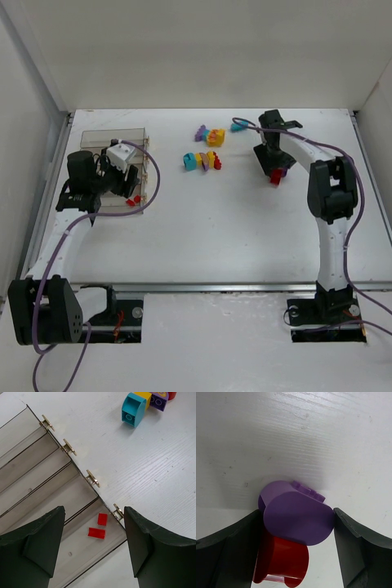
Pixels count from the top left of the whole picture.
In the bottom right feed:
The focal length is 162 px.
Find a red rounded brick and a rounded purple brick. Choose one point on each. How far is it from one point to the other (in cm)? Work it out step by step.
Red rounded brick: at (282, 563), depth ≈ 10.9 cm
Rounded purple brick: at (297, 514), depth ≈ 11.5 cm
Offset in the image plane ≈ 3.4 cm
Depth offset = 11.5 - 10.9 = 0.6 cm
Straight-line distance = √(offset in the image plane² + depth offset²) = √(3.4² + 0.6²) = 3.5 cm
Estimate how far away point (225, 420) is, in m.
0.10
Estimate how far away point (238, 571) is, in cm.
9.0
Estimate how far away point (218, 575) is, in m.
0.07
